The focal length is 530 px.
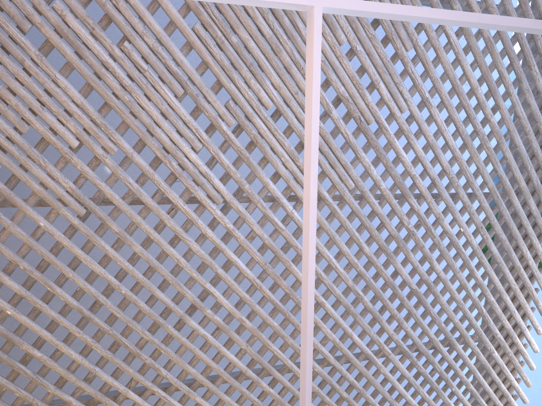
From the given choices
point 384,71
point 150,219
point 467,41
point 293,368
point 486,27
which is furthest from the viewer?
point 150,219

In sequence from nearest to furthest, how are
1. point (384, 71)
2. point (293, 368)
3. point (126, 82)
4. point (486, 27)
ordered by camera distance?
point (486, 27) → point (126, 82) → point (293, 368) → point (384, 71)

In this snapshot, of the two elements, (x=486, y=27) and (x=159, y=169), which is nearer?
(x=486, y=27)

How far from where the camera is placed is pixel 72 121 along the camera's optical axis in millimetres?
2023

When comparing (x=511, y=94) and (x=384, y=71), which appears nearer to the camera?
(x=384, y=71)

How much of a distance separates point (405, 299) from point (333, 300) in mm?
1165

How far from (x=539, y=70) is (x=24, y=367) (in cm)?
279

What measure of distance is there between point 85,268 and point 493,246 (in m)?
2.30

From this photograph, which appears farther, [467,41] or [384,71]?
[467,41]

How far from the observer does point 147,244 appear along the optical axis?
2.18 m

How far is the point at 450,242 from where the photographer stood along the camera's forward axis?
289 centimetres

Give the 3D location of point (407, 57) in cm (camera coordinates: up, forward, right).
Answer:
(55, 262, 57)

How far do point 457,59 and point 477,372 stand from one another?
155cm

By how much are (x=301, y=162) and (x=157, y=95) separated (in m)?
0.61

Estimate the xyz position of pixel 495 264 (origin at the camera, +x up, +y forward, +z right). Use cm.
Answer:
(-32, 303, 123)

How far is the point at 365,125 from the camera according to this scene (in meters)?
2.54

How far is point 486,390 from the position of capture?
301cm

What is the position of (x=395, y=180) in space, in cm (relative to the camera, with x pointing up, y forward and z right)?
(9, 264, 56)

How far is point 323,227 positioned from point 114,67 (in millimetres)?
996

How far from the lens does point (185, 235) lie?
219 centimetres

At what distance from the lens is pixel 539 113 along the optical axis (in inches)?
118

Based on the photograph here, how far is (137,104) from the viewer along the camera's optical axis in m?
2.18

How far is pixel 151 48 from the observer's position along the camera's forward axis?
2.15 m
